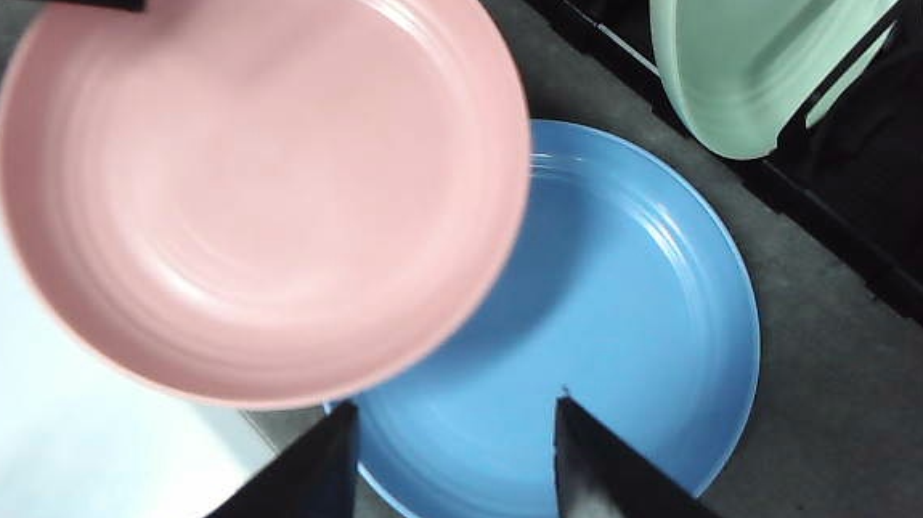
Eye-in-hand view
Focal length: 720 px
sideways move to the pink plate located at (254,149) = Left 7.7 cm.
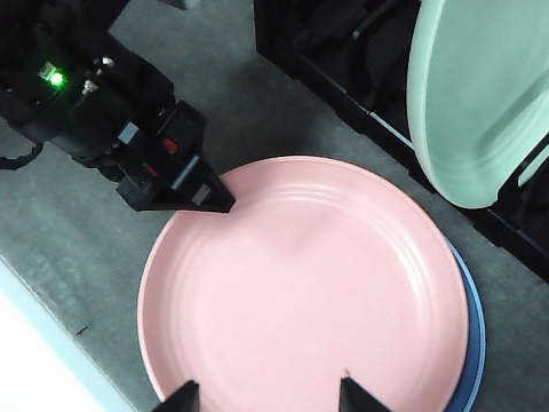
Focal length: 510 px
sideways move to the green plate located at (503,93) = Right 15.6 cm.
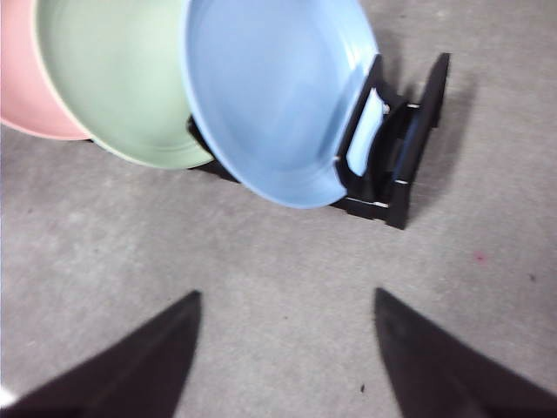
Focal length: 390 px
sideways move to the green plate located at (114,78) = Left 14.3 cm.
